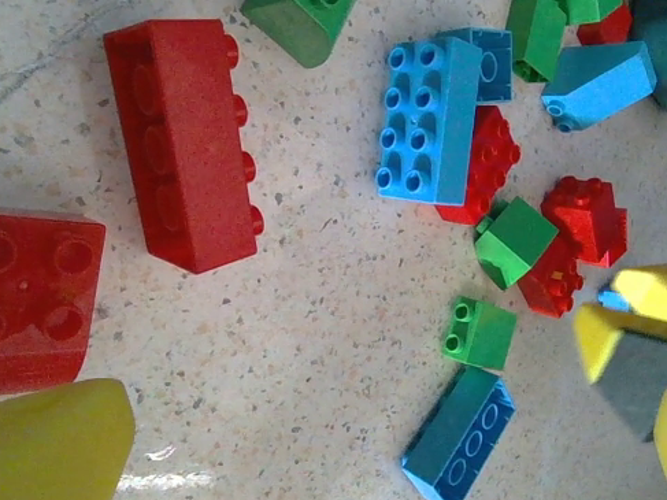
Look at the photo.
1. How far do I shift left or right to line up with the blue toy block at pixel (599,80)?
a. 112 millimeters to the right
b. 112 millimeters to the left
a.
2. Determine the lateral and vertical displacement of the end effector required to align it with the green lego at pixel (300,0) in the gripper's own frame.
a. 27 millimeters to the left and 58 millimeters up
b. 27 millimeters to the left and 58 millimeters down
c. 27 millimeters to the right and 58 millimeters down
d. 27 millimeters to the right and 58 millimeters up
a.
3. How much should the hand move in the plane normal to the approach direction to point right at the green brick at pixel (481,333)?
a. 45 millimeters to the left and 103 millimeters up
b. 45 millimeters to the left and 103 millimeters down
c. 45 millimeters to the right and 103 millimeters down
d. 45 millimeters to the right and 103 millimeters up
c.
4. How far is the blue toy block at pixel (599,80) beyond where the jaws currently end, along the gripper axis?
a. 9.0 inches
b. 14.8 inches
a.
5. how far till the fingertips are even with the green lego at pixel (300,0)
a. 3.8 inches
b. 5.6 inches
a.
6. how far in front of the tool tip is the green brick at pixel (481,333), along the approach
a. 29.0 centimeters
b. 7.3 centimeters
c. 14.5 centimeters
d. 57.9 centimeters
c.
